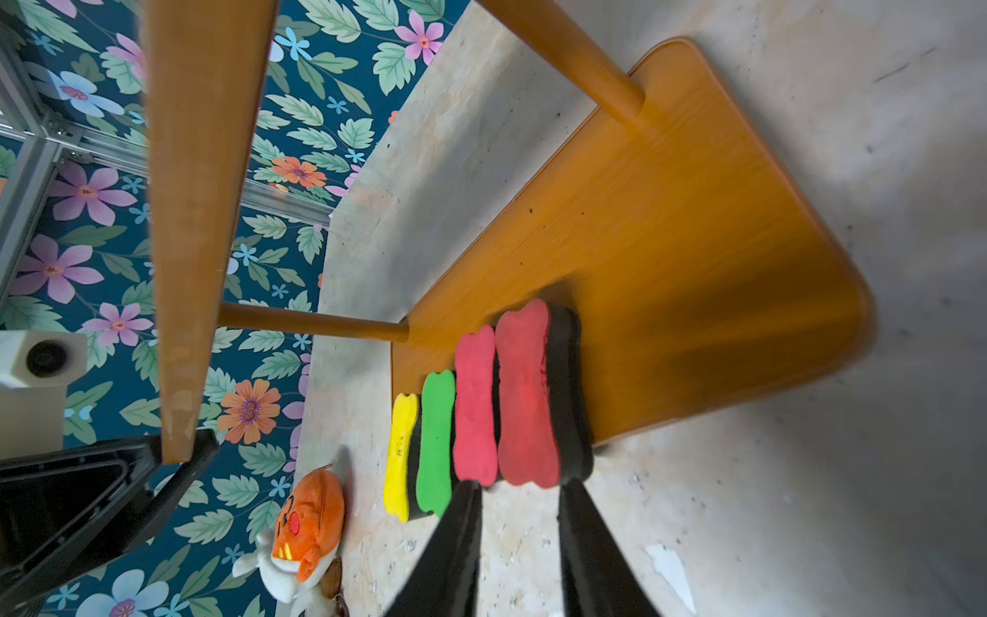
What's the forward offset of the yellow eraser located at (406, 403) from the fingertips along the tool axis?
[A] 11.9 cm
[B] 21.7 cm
A
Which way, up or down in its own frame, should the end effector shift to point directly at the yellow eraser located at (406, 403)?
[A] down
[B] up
A
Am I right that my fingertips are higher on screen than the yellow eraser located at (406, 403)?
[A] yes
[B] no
B
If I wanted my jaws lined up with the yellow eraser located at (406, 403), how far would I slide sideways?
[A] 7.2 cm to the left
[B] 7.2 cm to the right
A
